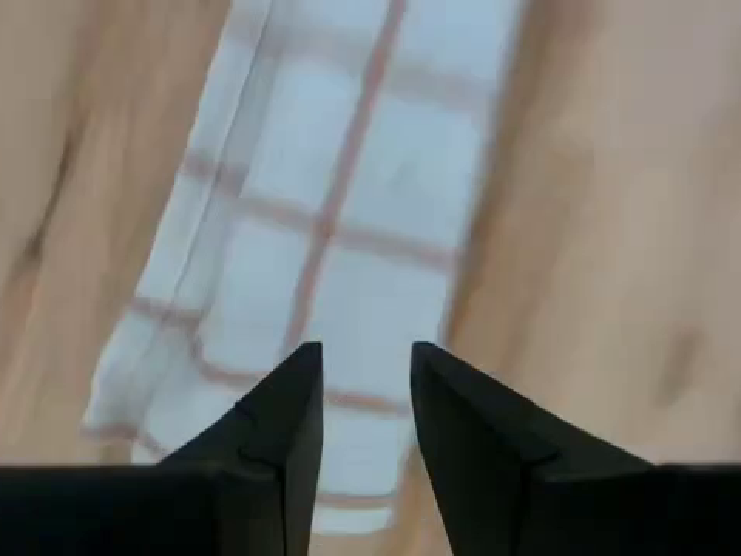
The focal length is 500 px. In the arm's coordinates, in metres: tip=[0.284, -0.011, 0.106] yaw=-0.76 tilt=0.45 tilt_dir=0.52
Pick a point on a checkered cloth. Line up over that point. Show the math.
Checkered cloth: pixel (311, 240)
Where the gripper would land: (315, 348)
Offset right in the picture ≈ -0.002 m
Offset up in the picture ≈ 0.047 m
Picture right, in the arm's axes = (cos(yaw), sin(yaw)) = (cos(-0.76), sin(-0.76)) = (0.725, -0.689)
Picture up, in the arm's axes = (-sin(yaw), cos(yaw)) = (0.689, 0.725)
Move = offset right * picture right + offset up * picture up = -0.002 * (0.725, -0.689) + 0.047 * (0.689, 0.725) = (0.031, 0.035) m
Goal = tip + move = (0.284, -0.011) + (0.031, 0.035) = (0.315, 0.024) m
Length of the move = sqrt(0.031^2 + 0.035^2) = 0.047 m
Lined up before the move (within 0.02 m)? 0.047 >= 0.02, so no
